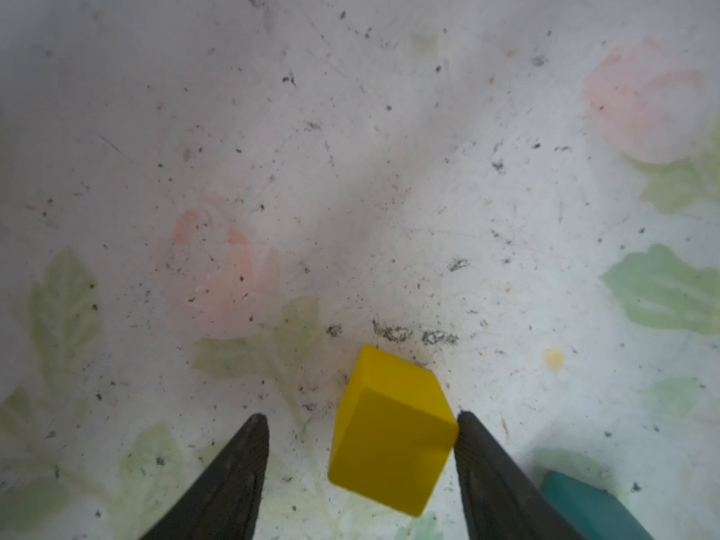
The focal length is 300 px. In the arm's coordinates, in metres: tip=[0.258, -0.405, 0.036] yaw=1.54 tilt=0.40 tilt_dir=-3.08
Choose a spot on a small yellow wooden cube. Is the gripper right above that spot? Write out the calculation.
Small yellow wooden cube: pixel (391, 434)
Where the gripper would land: (360, 435)
Offset right in the picture ≈ 0.009 m
Offset up in the picture ≈ 0.005 m
Picture right, in the arm's axes = (cos(yaw), sin(yaw)) = (cos(1.54), sin(1.54)) = (0.031, 1.000)
Picture up, in the arm's axes = (-sin(yaw), cos(yaw)) = (-1.000, 0.031)
Move = offset right × picture right + offset up × picture up = 0.009 × (0.031, 1.000) + 0.005 × (-1.000, 0.031) = (-0.005, 0.009) m
Goal = tip + move = (0.258, -0.405) + (-0.005, 0.009) = (0.253, -0.396) m
Distance to move = √((-0.005)² + 0.009²) = 0.010 m
Lined up (within 0.02 m)? 0.010 < 0.02, so yes
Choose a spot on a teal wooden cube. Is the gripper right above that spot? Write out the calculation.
Teal wooden cube: pixel (587, 510)
Where the gripper would land: (360, 435)
Offset right in the picture ≈ 0.077 m
Offset up in the picture ≈ -0.030 m
Picture right, in the arm's axes = (cos(yaw), sin(yaw)) = (cos(1.54), sin(1.54)) = (0.031, 1.000)
Picture up, in the arm's axes = (-sin(yaw), cos(yaw)) = (-1.000, 0.031)
Move = offset right × picture right + offset up × picture up = 0.077 × (0.031, 1.000) + (-0.030) × (-1.000, 0.031) = (0.032, 0.076) m
Goal = tip + move = (0.258, -0.405) + (0.032, 0.076) = (0.290, -0.329) m
Distance to move = √(0.032² + 0.076²) = 0.082 m
Lined up (within 0.02 m)? 0.082 ≥ 0.02, so no
